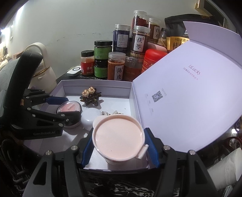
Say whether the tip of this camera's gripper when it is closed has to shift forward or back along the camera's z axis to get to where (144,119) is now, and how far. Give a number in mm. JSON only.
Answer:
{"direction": "forward", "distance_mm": 28}

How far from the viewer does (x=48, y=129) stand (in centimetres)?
9.2

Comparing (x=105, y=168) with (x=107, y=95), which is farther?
(x=107, y=95)

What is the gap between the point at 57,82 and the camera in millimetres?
344

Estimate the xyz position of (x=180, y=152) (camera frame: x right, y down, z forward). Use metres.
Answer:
(0.059, 0.047, 0.069)

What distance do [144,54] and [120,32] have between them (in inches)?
4.65

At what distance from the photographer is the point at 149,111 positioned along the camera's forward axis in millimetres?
157

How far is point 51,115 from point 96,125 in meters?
0.080

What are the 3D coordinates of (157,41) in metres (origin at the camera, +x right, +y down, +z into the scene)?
(0.156, -0.266, 0.303)

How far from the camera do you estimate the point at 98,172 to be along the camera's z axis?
0.422 feet

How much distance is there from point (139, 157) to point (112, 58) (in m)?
0.290

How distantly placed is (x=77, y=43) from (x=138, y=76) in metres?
0.457

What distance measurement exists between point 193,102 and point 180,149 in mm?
65

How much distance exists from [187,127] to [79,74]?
0.449 metres

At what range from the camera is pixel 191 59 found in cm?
12.9

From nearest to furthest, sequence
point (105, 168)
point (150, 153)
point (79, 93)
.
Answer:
1. point (150, 153)
2. point (105, 168)
3. point (79, 93)

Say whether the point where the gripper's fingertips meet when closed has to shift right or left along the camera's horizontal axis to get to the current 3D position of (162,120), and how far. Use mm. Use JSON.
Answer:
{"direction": "right", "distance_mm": 62}

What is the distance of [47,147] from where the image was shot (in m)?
0.147

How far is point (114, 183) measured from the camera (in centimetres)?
12.4

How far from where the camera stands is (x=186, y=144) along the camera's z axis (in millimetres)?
82

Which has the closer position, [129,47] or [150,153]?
[150,153]

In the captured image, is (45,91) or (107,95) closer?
(45,91)

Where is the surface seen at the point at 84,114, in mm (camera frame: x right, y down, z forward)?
(-76, 21, 187)

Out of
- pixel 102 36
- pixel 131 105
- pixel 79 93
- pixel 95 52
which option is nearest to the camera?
pixel 131 105

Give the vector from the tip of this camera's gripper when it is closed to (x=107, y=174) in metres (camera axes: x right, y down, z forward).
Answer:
(-0.024, 0.092, 0.006)

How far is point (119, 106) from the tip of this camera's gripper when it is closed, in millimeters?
136

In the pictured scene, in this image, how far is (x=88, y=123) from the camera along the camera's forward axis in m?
0.178
